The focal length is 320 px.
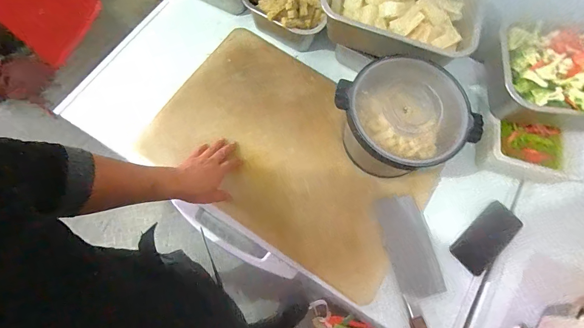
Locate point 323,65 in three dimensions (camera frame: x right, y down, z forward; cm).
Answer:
(8.1, -25.5, 82.0)

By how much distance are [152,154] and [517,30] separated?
76.4 cm

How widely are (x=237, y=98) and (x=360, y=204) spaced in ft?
1.19

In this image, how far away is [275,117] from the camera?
0.72 meters

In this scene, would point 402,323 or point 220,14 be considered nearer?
point 402,323

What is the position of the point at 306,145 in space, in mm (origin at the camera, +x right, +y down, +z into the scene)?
(32, -40, 705)

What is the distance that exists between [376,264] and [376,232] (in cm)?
6.3

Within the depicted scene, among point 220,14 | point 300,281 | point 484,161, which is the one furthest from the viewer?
point 300,281

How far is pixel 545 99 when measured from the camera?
578 millimetres

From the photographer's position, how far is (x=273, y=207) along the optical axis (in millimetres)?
680

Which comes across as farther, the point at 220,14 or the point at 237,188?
the point at 220,14

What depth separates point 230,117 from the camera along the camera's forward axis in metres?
0.72

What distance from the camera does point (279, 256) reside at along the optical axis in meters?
0.66

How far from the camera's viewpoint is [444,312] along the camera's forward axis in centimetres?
62.4

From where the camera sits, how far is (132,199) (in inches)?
20.54

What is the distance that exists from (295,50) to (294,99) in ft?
0.47

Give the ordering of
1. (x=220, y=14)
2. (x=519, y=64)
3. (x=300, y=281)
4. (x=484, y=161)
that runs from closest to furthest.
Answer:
(x=519, y=64)
(x=484, y=161)
(x=220, y=14)
(x=300, y=281)

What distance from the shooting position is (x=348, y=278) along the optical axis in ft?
2.11

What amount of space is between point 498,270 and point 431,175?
0.23m

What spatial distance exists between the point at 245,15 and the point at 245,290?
1028mm

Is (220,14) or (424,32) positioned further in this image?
(220,14)

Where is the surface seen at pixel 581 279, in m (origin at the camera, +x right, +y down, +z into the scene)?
(0.598, 0.238, 0.658)

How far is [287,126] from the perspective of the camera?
71.4cm
